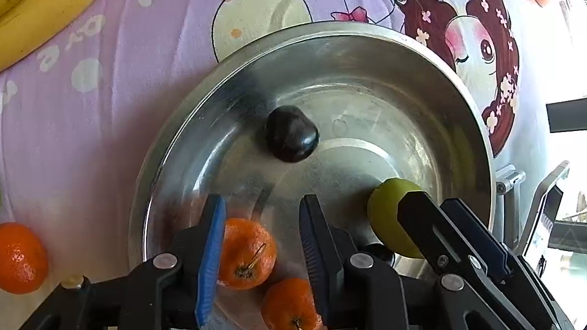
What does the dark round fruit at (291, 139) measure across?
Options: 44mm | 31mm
31mm
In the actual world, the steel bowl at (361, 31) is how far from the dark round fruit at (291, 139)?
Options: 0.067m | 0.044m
0.067m
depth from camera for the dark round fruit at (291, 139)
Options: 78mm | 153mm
153mm
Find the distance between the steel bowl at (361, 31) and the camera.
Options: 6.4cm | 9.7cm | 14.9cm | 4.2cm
14.9cm
